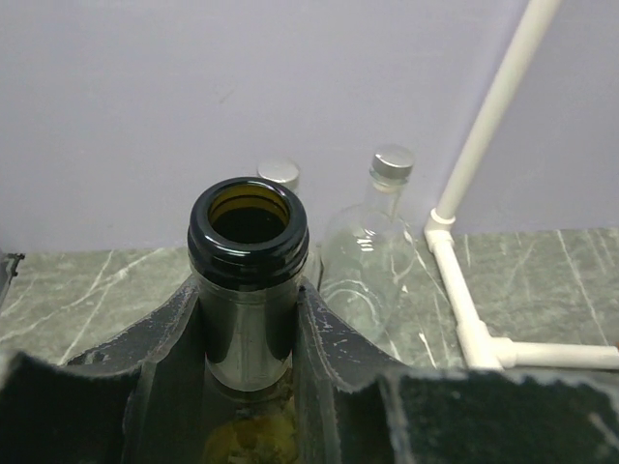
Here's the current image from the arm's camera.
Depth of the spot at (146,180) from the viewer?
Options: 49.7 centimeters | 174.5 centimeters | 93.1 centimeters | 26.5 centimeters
49.7 centimeters

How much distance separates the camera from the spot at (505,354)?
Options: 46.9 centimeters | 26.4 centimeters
46.9 centimeters

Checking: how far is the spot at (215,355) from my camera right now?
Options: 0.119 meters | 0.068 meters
0.119 meters

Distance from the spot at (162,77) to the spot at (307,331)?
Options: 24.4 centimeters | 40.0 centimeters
40.0 centimeters

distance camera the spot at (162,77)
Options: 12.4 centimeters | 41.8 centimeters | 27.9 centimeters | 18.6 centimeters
41.8 centimeters

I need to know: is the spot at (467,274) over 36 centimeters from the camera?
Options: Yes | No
Yes

